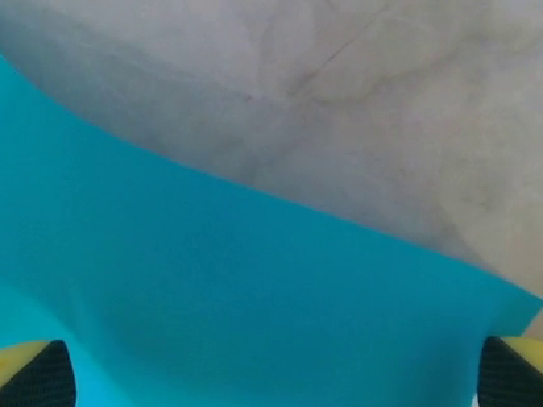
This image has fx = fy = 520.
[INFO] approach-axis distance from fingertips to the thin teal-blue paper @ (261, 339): 7 mm.
